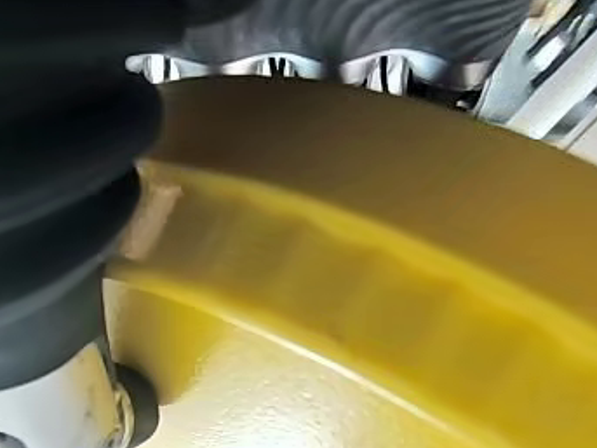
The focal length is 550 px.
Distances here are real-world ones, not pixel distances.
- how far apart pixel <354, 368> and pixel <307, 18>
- 10 cm
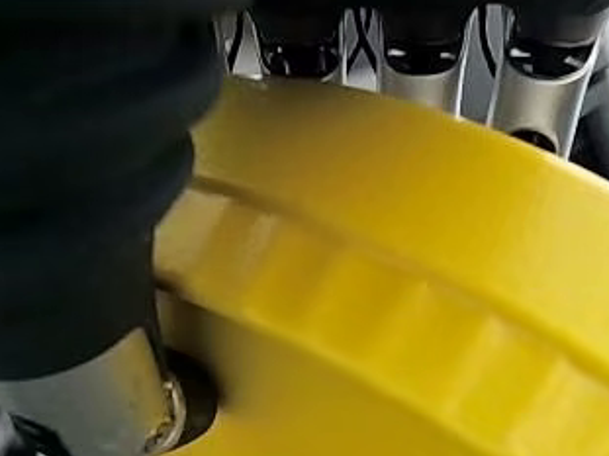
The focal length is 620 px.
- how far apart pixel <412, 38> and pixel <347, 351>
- 7 cm
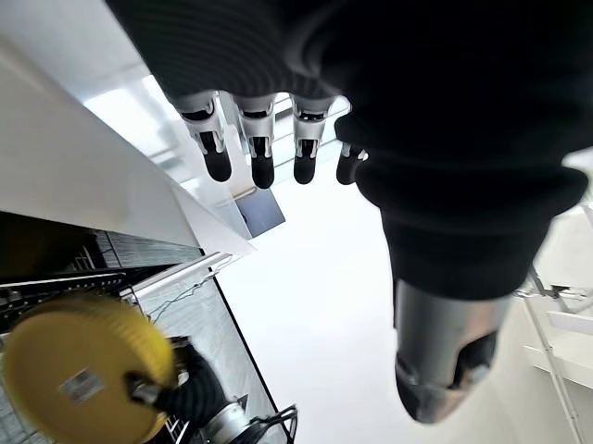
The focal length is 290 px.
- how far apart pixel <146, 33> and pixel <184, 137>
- 13 cm
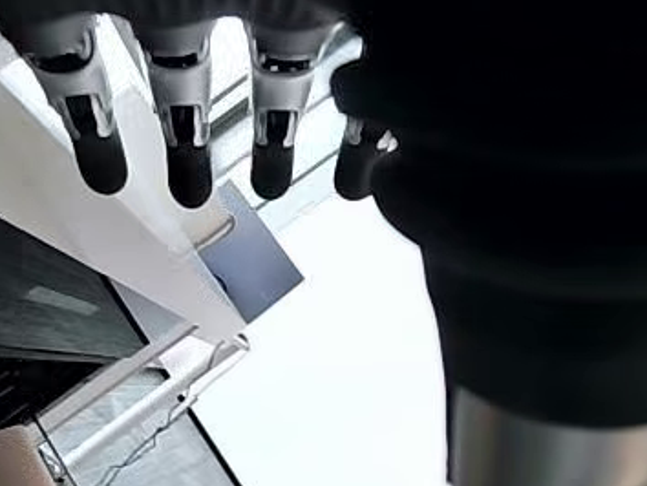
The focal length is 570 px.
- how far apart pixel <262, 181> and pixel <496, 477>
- 11 cm
